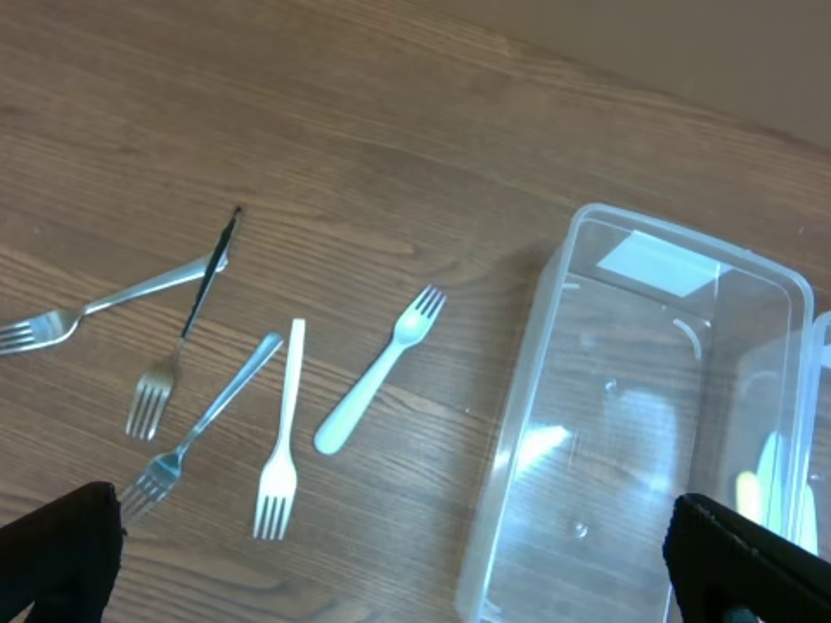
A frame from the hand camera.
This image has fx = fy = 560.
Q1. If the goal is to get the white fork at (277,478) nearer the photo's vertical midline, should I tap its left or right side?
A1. left

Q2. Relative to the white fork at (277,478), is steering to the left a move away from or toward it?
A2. toward

